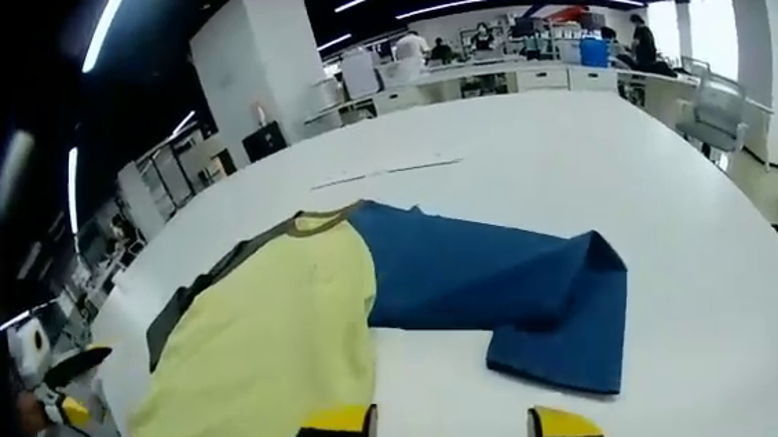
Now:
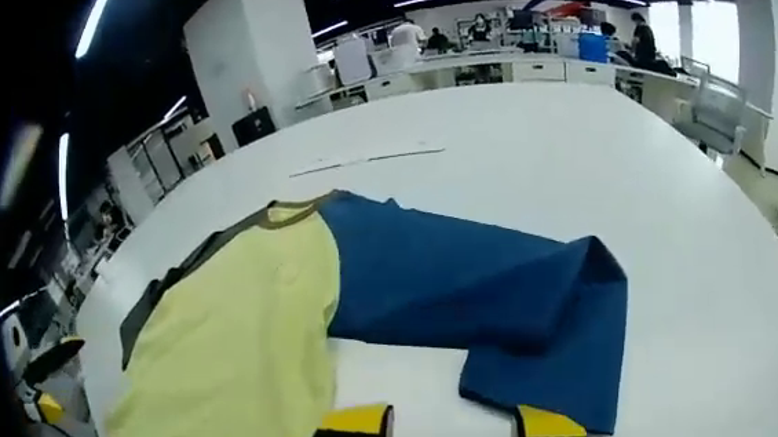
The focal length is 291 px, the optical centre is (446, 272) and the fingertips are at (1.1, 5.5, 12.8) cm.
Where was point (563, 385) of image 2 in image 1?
[574, 356]
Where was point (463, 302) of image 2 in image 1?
[486, 291]
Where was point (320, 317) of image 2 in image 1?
[360, 310]
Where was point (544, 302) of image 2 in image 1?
[554, 289]
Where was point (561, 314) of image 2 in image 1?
[569, 299]
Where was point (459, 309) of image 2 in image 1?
[483, 297]
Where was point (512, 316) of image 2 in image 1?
[528, 300]
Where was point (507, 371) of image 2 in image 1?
[526, 346]
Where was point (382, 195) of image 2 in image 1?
[406, 203]
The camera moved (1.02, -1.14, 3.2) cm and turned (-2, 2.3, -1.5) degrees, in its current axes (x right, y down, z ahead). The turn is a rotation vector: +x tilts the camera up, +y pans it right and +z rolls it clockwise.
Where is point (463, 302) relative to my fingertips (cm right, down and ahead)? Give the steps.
Same point in image 1: (486, 291)
Lens distortion: small
Corrected for the turn = (486, 291) rotated by (2, -2.3, 1.5) degrees = (474, 282)
Disparity in y = 282 - 302 = -20 px
Pixels from centre = 282 - 272 = 10 px
Depth = (focal length * move down - pixels from centre * move ahead) / disparity = (291 * (-1.14) - 10 * 3.2) / (-20) = (-331.74 - 32) / (-20) = -363.74 / (-20) = 18.2 cm
Right of the camera = (x - centre x) * depth / focal length = (463 - 446) * 18.2 / 291 = 1.1 cm
Down from the camera = (y - centre y) * depth / focal length = (302 - 272) * 18.2 / 291 = 1.9 cm
From the fingertips = (right, down, depth) - fingertips = (1.1, 1.9, 18.2) - (1.1, 5.5, 12.8) = (0.0, -3.6, 5.4) cm
Between the fingers? no
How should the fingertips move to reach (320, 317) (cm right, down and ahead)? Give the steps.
Same point in image 1: (360, 310)
Lens distortion: too large to triangulate
Depth by eye ~ 19.4 cm
Right of the camera ~ -9.1 cm
Down from the camera ~ 3.2 cm
From the fingertips = (right, down, depth) - fingertips = (-9.1, 3.2, 19.4) - (1.1, 5.5, 12.8) = (-10.2, -2.3, 6.6) cm
Between the fingers? no
